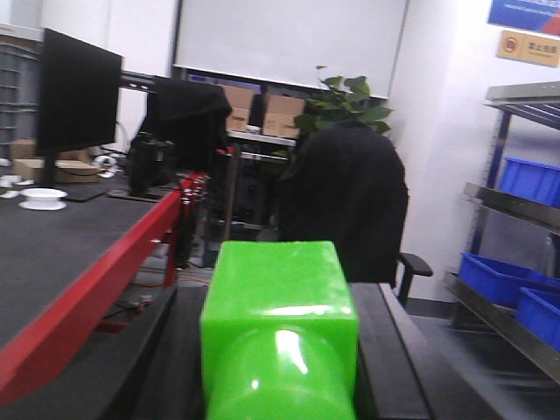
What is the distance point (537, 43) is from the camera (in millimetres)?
2385

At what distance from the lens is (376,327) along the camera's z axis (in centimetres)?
9.3

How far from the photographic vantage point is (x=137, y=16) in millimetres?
2823

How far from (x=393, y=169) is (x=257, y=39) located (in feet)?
5.371

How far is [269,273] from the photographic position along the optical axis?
0.096 meters

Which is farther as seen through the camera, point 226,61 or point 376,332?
point 226,61

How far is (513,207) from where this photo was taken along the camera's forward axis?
2.039 m

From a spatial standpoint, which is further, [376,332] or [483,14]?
[483,14]

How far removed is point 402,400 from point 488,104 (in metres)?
2.590

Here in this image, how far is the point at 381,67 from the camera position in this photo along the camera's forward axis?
3121mm

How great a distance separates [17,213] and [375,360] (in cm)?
120.4

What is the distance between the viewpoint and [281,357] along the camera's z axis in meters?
0.077

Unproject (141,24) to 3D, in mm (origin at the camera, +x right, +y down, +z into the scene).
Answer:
(-835, -1086, 2834)

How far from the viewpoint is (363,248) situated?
1808 millimetres

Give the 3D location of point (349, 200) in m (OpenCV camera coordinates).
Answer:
(0.340, 0.044, 1.827)

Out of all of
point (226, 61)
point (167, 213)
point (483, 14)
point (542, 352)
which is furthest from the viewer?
point (226, 61)

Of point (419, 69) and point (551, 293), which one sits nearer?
point (551, 293)

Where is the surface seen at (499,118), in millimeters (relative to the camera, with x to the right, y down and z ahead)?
(1258, -394, 2380)

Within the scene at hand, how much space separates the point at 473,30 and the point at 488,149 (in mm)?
656

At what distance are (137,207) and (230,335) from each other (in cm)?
130.0

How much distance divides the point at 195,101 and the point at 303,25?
1451 mm

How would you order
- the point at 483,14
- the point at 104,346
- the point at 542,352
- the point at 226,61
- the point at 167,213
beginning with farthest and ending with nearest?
1. the point at 226,61
2. the point at 483,14
3. the point at 542,352
4. the point at 167,213
5. the point at 104,346

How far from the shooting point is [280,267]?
0.098 meters
